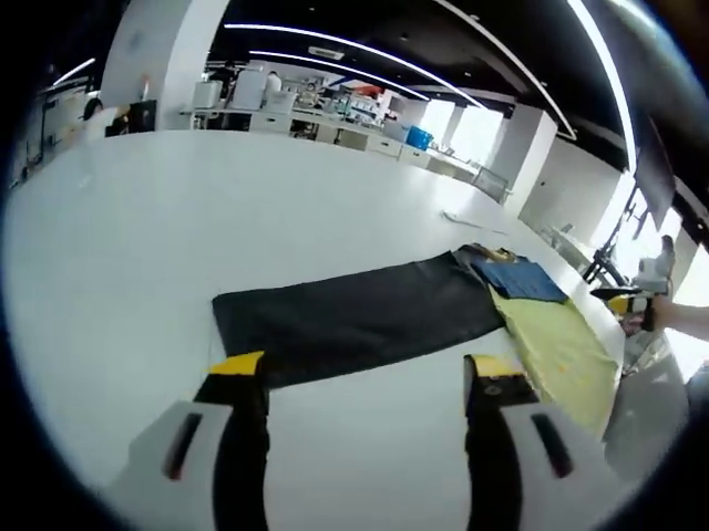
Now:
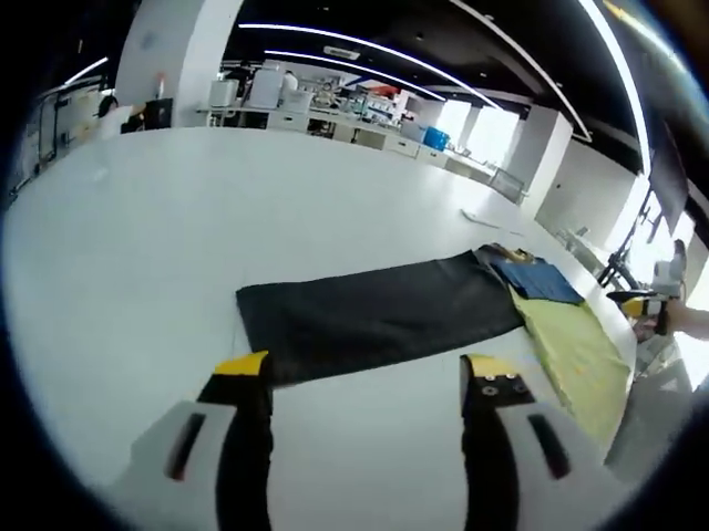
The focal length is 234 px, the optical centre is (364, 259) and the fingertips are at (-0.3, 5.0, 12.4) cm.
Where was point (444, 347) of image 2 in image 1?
[423, 351]
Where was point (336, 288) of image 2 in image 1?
[311, 293]
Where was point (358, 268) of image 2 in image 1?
[336, 272]
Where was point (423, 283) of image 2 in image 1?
[401, 286]
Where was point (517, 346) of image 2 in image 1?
[498, 347]
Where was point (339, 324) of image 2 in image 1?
[314, 330]
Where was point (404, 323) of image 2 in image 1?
[380, 328]
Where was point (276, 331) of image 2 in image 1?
[251, 338]
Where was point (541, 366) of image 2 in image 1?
[522, 365]
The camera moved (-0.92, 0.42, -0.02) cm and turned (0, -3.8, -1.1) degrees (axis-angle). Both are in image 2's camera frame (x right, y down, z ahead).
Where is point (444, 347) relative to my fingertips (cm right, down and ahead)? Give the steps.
In image 1: (423, 351)
Lens distortion: small
Without the rotation = (423, 351) rotated by (0, 3.8, 1.1) degrees = (438, 354)
Shift in y = 354 − 347 = 7 px, too small to triangulate
Depth by eye ≈ 19.5 cm
Right of the camera ≈ 7.4 cm
Down from the camera ≈ 8.1 cm
From the fingertips = (right, down, depth) − fingertips = (7.4, 8.1, 19.5) − (-0.3, 5.0, 12.4) = (7.7, 3.1, 7.1) cm
Between the fingers? no
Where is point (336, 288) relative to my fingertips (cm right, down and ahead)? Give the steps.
In image 1: (311, 293)
Lens distortion: small
Without the rotation = (311, 293) rotated by (0, 3.8, 1.1) degrees = (326, 292)
Shift in x = 326 − 336 = -10 px
Pixels from centre = 326 − 364 = -38 px
Depth = (focal length × move right − pixels from centre × move ahead) ÷ shift = (234 × (-0.92) − (-38) × (-0.02)) ÷ (-10) = (-215.28 − 0.76) ÷ (-10) = -216.04 ÷ (-10) = 21.6 cm
Right of the camera = (x − centre x) × depth ÷ focal length = (336 − 364) × 21.6 ÷ 234 = -2.6 cm
Down from the camera = (y − centre y) × depth ÷ focal length = (288 − 259) × 21.6 ÷ 234 = 2.7 cm
From the fingertips = (right, down, depth) − fingertips = (-2.6, 2.7, 21.6) − (-0.3, 5.0, 12.4) = (-2.3, -2.3, 9.2) cm
Between the fingers? no
